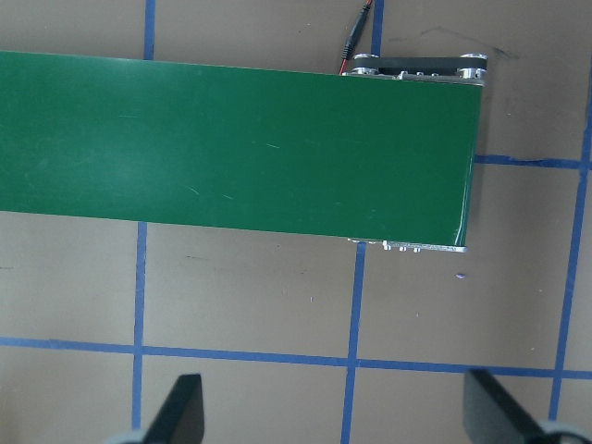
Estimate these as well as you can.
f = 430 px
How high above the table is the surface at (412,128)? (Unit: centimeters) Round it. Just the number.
7
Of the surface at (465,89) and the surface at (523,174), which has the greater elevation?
surface at (465,89)
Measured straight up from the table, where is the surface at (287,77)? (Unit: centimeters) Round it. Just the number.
7
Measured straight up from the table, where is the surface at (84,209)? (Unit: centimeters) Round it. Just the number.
7
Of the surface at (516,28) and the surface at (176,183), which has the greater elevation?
surface at (176,183)
